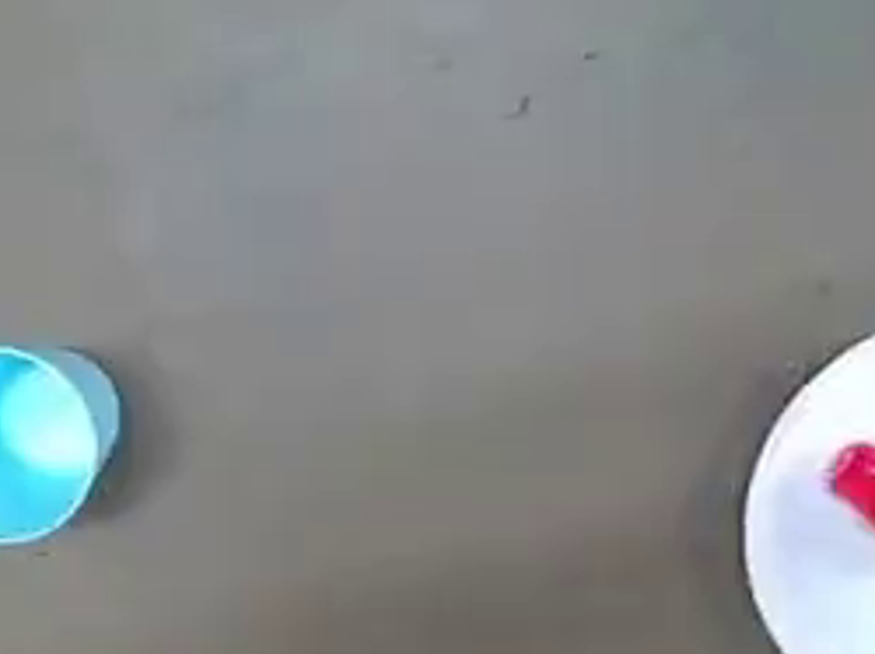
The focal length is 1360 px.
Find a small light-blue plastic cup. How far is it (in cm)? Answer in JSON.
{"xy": [5, 428], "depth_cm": 59.4}
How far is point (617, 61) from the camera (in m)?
0.56
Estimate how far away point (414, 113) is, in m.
0.57
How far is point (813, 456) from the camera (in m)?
0.58
